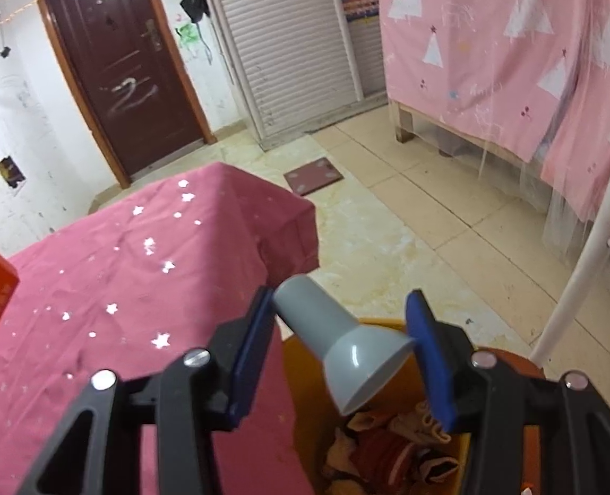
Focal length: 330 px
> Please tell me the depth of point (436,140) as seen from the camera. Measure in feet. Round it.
5
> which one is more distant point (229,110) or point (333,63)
point (229,110)
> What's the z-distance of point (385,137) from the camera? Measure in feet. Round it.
6
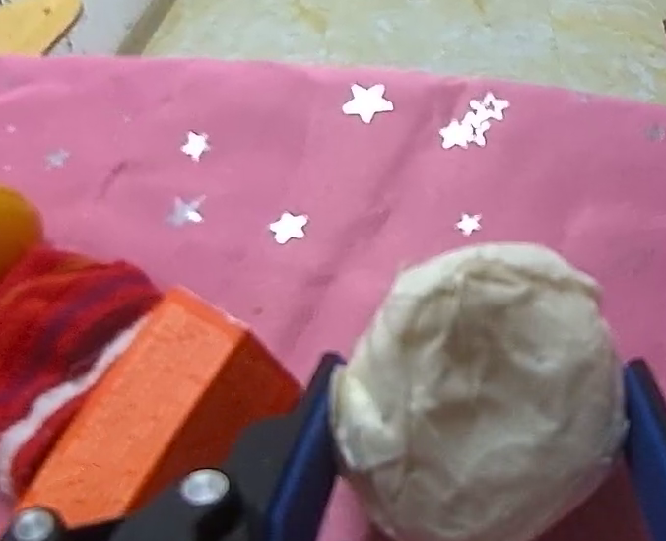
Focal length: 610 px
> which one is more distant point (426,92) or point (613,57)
point (613,57)
